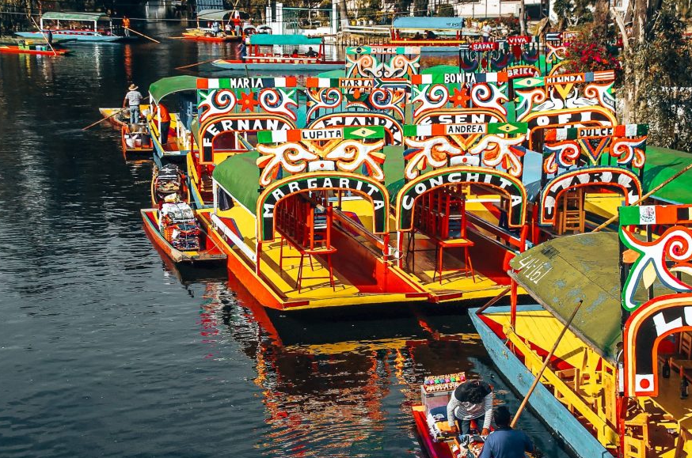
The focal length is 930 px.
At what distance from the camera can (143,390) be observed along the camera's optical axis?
2202 centimetres

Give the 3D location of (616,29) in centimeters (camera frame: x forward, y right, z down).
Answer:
(5618, 1633, -1205)

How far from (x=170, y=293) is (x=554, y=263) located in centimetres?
1338

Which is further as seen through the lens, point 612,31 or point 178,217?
point 612,31

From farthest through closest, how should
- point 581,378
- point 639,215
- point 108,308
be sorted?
point 108,308 → point 581,378 → point 639,215

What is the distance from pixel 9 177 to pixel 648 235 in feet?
113

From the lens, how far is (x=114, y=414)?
20846 millimetres

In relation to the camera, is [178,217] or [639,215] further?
[178,217]

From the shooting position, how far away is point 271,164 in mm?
24206

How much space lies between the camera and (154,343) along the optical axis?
2475 centimetres

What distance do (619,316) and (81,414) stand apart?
39.2 ft

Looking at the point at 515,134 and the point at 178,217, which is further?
the point at 178,217

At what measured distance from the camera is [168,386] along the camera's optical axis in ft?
72.9

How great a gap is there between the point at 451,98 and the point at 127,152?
59.4ft

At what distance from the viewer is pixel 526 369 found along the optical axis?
20.0 metres

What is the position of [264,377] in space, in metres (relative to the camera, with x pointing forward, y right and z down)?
(22.66, -2.00, 3.62)

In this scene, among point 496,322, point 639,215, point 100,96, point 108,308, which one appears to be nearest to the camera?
point 639,215

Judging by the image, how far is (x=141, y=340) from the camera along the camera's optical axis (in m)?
25.0

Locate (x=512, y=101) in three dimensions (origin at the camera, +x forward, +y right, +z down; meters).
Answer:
(39.25, 7.03, -5.38)

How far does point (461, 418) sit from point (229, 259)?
45.0 feet

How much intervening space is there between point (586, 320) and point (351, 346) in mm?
8481

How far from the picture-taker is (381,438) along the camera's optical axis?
64.5 ft

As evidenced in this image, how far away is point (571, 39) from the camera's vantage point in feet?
170
